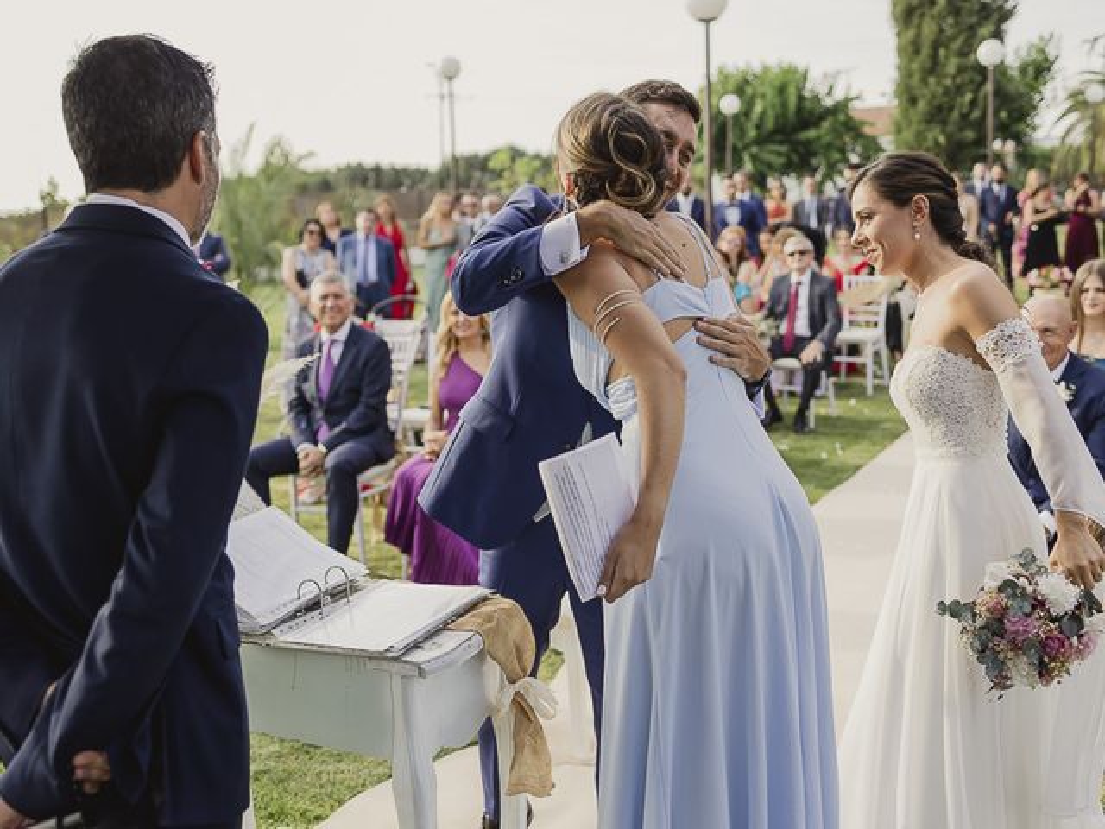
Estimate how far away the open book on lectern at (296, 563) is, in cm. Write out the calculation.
Opposite edges: (240, 631), (361, 563)
True size ≈ 32.3 cm
Size in the image = √((361 − 240)² + (631 − 563)²) = 139 px
Focal length ≈ 1210 px
Distance from the camera = focal length × true size ÷ size in the image = 1210 × 32.3 ÷ 139 = 281.2 cm
